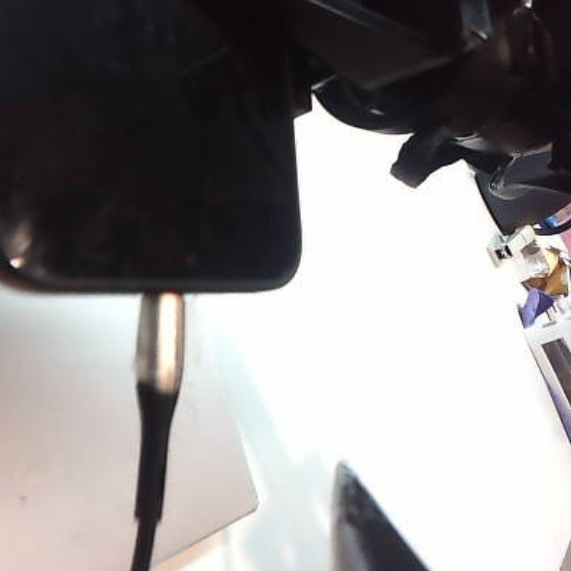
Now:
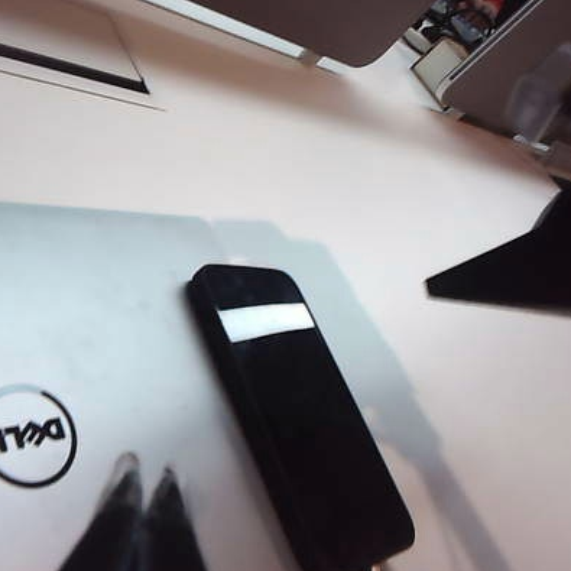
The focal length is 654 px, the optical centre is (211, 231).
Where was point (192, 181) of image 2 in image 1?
hidden
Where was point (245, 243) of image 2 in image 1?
hidden
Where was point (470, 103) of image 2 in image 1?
hidden
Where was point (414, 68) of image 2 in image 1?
hidden
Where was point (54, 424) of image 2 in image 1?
out of view
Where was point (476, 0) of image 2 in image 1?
out of view
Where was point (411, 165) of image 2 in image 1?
hidden
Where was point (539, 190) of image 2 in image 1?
hidden
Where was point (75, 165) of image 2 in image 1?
out of view
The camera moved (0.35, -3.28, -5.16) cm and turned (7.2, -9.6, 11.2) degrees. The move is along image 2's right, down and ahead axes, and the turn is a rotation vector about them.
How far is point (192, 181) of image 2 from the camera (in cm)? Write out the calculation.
In image 1: hidden, so can't triangulate
Estimated depth ≈ 47.1 cm
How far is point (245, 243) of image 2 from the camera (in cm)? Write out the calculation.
In image 1: hidden, so can't triangulate
Estimated depth ≈ 46.1 cm
